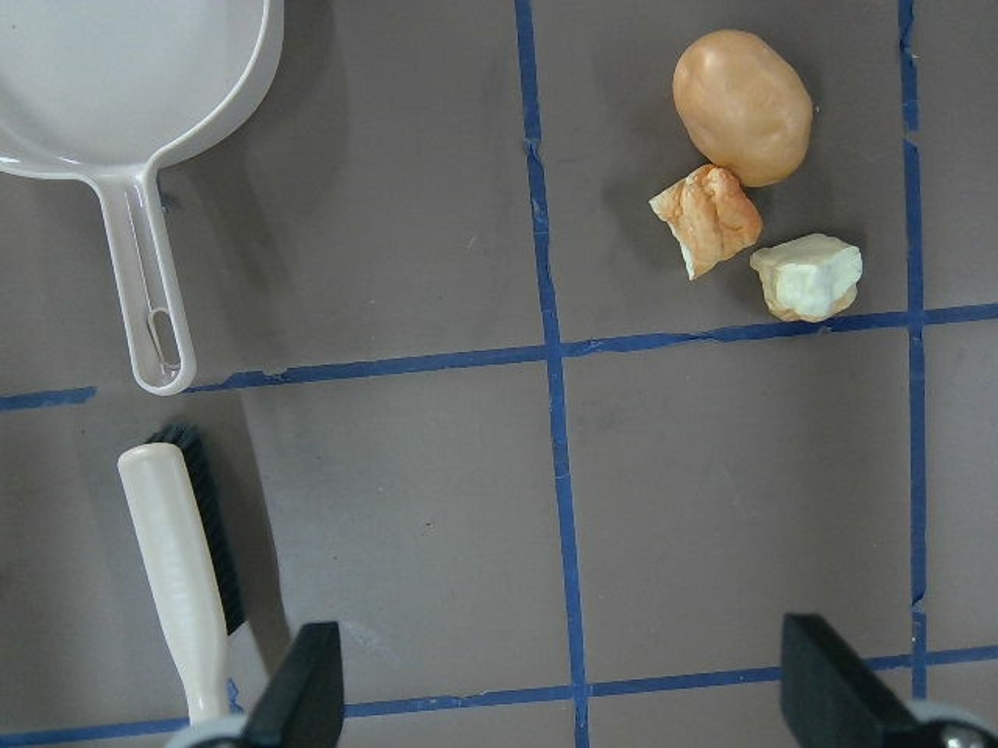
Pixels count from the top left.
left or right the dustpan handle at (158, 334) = left
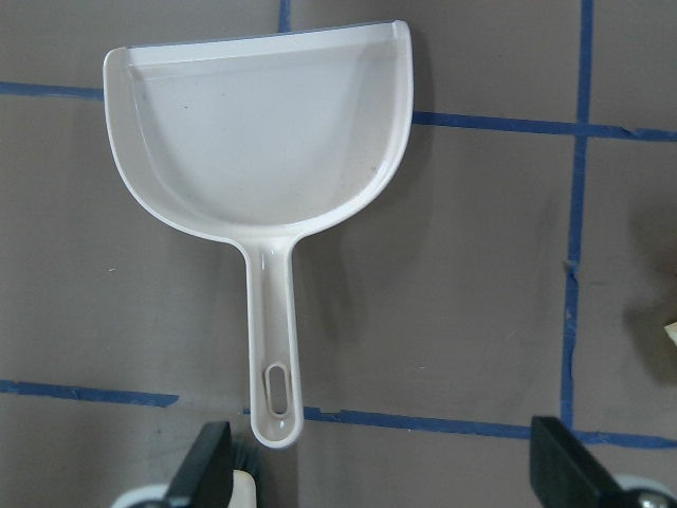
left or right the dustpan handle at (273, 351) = left
